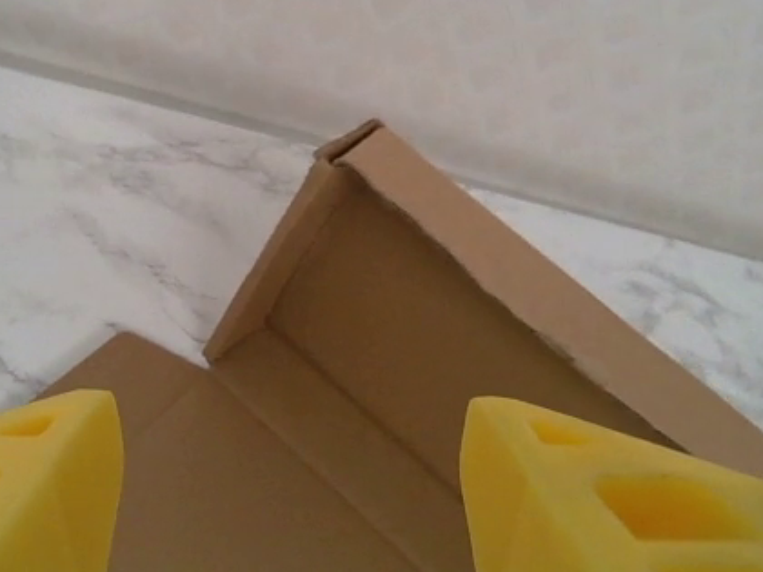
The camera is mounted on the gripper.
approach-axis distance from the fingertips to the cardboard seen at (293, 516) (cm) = 17.1
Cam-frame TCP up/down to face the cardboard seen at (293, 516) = down
